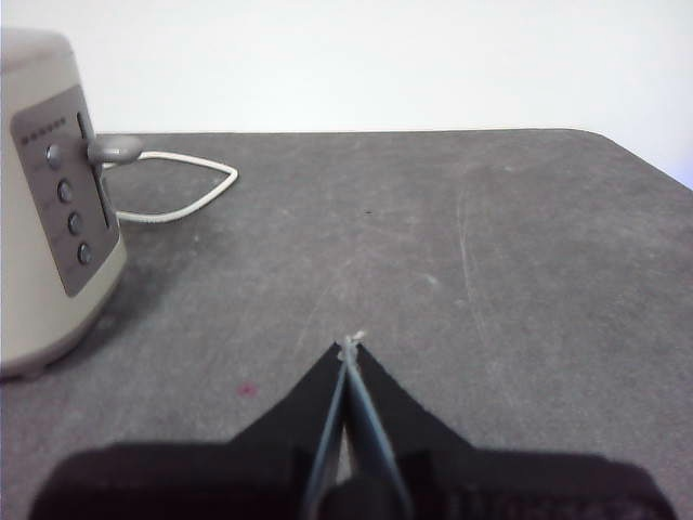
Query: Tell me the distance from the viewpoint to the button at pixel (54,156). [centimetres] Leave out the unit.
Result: 27.3
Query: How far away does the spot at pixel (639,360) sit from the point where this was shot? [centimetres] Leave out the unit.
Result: 31.9
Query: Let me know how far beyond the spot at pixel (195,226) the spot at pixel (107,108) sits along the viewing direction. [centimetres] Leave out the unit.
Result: 24.4
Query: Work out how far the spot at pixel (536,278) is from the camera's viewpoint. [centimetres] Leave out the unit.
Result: 39.9
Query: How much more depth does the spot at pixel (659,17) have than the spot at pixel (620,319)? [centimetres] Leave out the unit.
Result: 30.1
